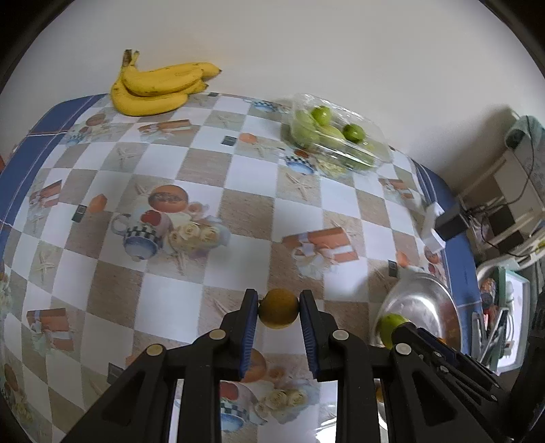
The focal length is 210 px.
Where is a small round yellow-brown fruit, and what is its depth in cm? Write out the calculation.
Position in the image: (278, 308)
Opposite edges: (278, 288), (278, 329)
Apparent span = 329 - 288 = 41 px
Real span: about 2.4 cm
Distance from the camera = focal length * real span / apparent span = 210 * 2.4 / 41 = 12.3 cm
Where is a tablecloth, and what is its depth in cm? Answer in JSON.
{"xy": [238, 211], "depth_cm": 24.5}
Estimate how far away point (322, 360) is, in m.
0.067
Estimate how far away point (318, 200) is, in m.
0.285
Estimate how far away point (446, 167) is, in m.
0.455
